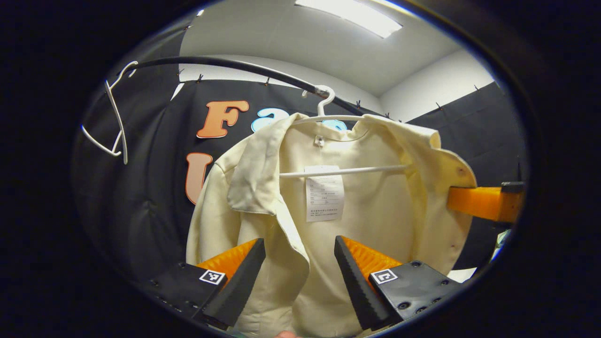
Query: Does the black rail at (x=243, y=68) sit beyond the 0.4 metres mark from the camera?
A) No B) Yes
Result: A
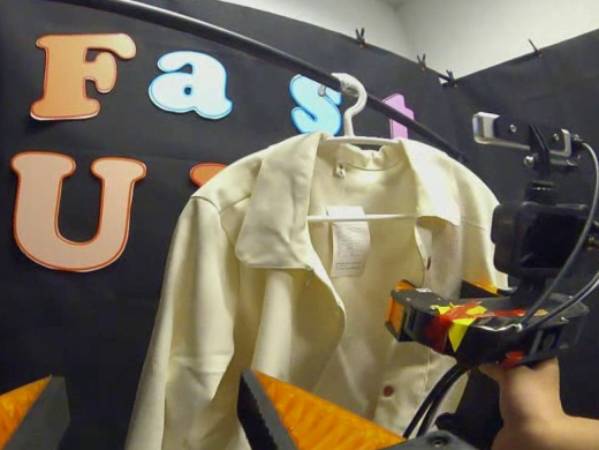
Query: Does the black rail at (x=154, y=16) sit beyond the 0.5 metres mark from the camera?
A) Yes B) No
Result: B
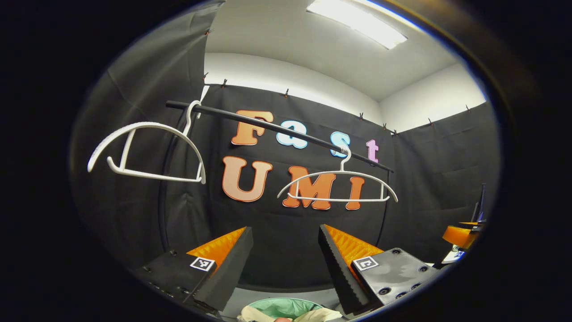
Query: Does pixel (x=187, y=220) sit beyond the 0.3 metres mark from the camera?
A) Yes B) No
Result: A
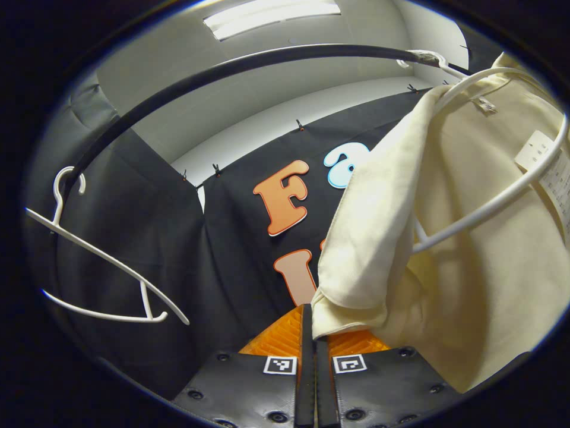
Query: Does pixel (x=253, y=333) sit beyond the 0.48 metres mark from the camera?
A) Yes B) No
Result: A
